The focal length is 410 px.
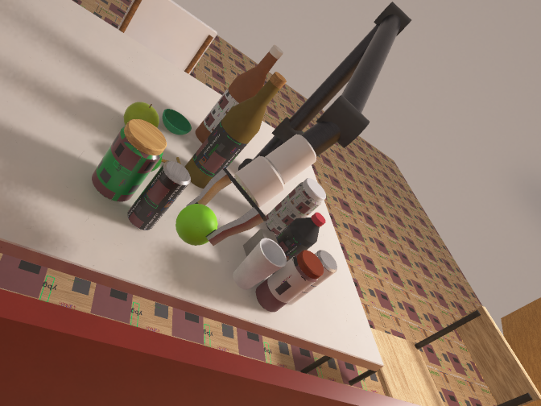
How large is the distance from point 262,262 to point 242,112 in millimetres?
308

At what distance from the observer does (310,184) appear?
95.6cm

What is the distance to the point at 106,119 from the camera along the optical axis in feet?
2.819

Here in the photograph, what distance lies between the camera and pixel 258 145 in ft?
4.287

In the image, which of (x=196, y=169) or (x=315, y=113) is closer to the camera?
(x=196, y=169)

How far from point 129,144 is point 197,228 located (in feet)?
0.621

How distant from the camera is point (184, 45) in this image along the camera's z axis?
2081 millimetres

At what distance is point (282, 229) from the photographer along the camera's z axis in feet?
3.263

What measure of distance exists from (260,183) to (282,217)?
38.1 cm

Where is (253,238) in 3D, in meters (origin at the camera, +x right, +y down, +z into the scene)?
(-0.035, 0.077, 0.873)

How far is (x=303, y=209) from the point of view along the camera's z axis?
96.0 centimetres

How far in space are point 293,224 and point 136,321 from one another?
42.84 inches

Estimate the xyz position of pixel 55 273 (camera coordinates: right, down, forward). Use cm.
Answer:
(-84.8, 27.9, 156.1)

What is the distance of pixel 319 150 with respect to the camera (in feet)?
2.089

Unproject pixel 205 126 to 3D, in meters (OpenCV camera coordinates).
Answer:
(-0.169, -0.198, 1.055)

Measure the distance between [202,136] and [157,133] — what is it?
374 millimetres

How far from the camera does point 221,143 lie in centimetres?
86.3

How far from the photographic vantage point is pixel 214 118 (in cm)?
103.7

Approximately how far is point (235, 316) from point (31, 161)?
0.439 m

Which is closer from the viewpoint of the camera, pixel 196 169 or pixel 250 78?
pixel 196 169
